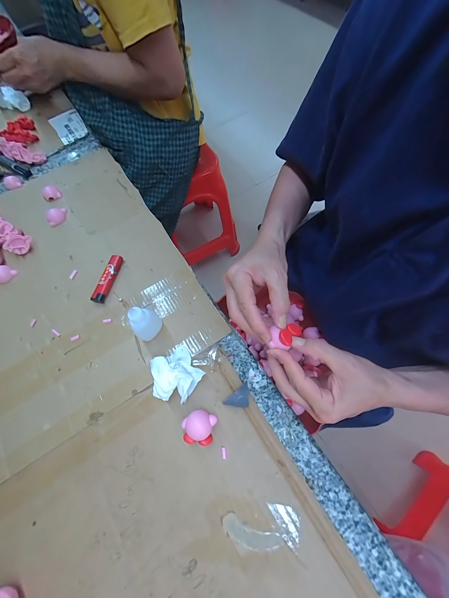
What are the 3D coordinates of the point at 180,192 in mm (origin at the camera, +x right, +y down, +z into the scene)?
(-140, -337, 743)

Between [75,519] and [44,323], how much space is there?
0.23 metres

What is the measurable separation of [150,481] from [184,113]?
0.74 m

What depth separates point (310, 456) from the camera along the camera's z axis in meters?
0.26

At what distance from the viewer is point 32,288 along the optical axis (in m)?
0.35

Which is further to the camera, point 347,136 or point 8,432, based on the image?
point 8,432

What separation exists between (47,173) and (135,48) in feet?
0.88

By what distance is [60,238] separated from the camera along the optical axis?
38.1 cm

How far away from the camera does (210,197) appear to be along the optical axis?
0.87 metres

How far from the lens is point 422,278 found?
0.683 feet

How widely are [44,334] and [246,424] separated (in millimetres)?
293

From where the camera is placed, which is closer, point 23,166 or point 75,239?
point 75,239

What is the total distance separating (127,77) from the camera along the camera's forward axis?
45.2cm

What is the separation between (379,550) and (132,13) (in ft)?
2.41

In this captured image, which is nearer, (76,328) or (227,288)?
(227,288)

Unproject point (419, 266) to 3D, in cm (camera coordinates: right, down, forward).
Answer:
(16.9, -2.9, 20.5)

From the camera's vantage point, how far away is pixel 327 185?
29.5cm

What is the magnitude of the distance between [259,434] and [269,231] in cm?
24.3

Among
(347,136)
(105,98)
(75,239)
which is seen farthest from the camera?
(105,98)

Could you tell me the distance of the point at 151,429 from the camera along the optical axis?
10.77 inches

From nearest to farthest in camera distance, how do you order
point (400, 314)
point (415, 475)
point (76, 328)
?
point (400, 314) → point (76, 328) → point (415, 475)

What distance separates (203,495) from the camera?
0.25m

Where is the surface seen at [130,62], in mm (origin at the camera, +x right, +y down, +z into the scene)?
(-171, -431, 428)
